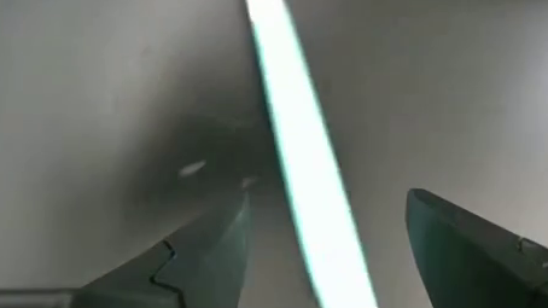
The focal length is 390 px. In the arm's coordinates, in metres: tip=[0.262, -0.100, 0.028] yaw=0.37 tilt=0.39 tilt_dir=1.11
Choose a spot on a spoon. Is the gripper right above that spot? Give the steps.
Spoon: pixel (326, 232)
Spot straight below the gripper: (296, 185)
Gap right in the picture ≈ 0.011 m
Gap up in the picture ≈ -0.018 m
Picture right, in the arm's axes = (cos(yaw), sin(yaw)) = (cos(0.37), sin(0.37)) = (0.932, 0.362)
Picture up, in the arm's axes = (-sin(yaw), cos(yaw)) = (-0.362, 0.932)
Move = gap right × picture right + gap up × picture up = 0.011 × (0.932, 0.362) + (-0.018) × (-0.362, 0.932) = (0.017, -0.013) m
New position = tip + move = (0.262, -0.100) + (0.017, -0.013) = (0.279, -0.113) m
Distance to move = √(0.017² + (-0.013)²) = 0.021 m
Lined up (within 0.02 m)? 0.021 ≥ 0.02, so no
